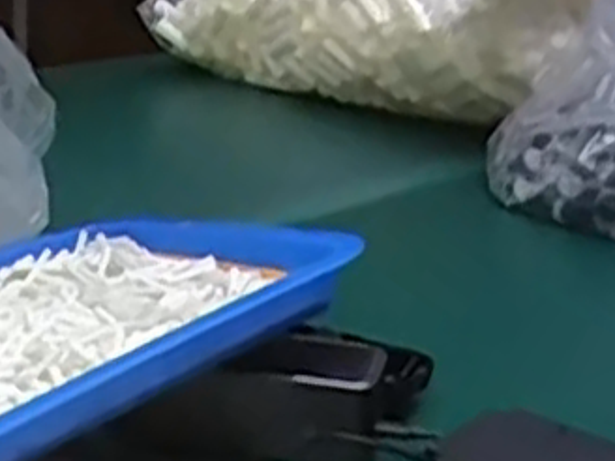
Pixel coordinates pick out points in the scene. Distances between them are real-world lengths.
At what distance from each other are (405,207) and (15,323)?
66.1cm

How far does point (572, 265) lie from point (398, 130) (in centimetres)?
37.5

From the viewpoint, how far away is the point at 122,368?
522 mm

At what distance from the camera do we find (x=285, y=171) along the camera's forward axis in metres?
1.447

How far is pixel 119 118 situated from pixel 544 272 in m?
0.648

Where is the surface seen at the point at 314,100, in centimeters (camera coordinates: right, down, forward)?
(0.8, -15.6, 149.1)

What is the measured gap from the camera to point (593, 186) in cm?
103.7

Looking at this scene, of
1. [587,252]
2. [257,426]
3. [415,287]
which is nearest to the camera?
[257,426]

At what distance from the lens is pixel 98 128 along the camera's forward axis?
154.7 cm

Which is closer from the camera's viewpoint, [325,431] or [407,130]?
[325,431]

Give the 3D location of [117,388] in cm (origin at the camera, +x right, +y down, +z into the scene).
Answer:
(-8.0, 6.6, 52.4)

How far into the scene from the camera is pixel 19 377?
0.562m

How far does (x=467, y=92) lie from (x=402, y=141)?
0.127 meters

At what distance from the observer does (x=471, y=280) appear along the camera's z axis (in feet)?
3.935

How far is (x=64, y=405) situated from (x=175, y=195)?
100.9 cm

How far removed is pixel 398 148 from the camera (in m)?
1.382

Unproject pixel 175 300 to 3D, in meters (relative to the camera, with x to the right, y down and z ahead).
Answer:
(-0.068, 0.036, 0.646)

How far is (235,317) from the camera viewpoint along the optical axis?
1.847 feet

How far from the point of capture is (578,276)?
1078 mm

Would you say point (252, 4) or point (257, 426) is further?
point (252, 4)

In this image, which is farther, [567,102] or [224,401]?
[567,102]

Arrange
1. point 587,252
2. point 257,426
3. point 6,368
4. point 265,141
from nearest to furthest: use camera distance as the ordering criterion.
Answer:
point 6,368, point 257,426, point 587,252, point 265,141

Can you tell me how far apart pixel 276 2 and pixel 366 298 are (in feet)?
1.242
